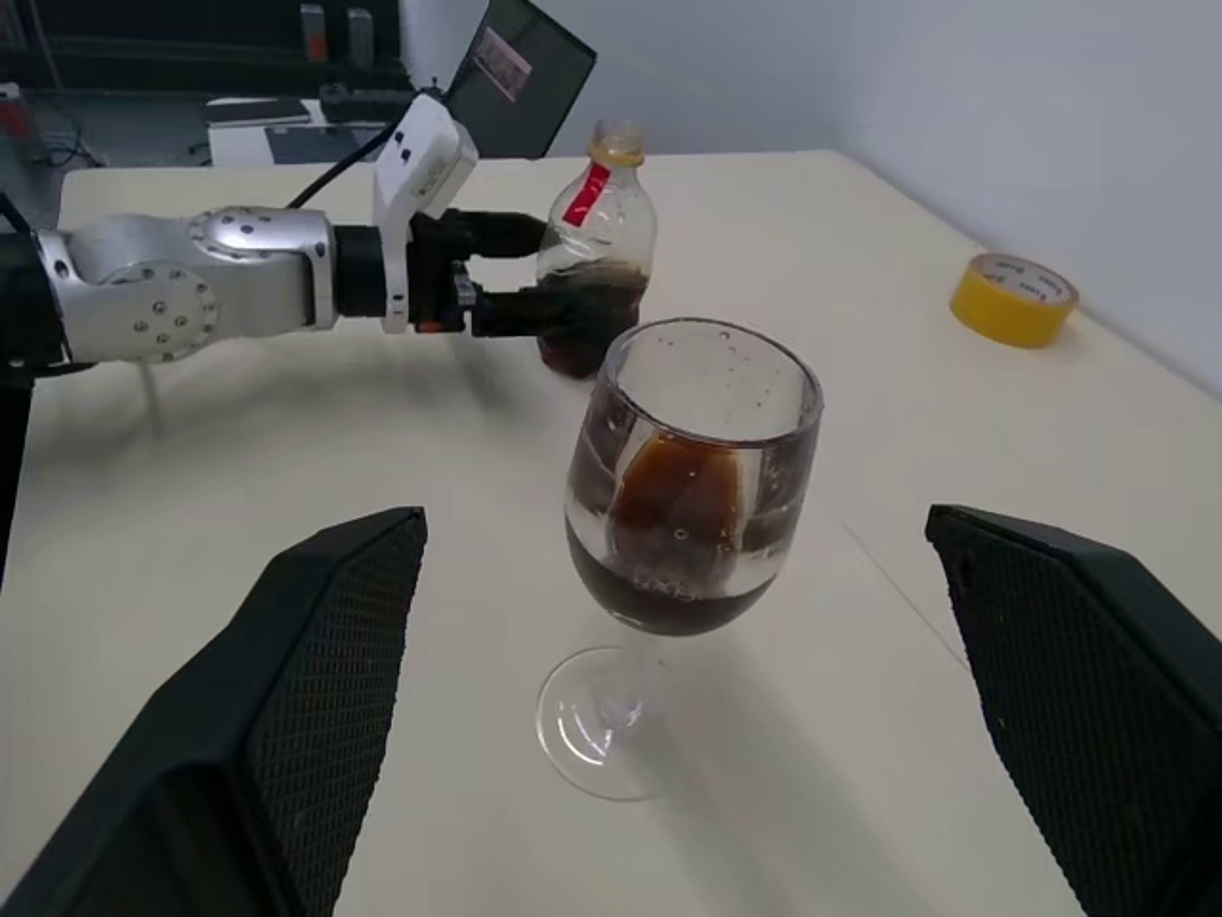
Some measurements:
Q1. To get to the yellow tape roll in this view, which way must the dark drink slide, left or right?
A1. Right

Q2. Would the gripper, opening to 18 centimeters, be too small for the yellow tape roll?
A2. No

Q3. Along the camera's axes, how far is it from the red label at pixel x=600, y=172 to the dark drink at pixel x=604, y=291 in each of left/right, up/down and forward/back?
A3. Right 0.2 centimeters; down 5.7 centimeters; forward 2.3 centimeters

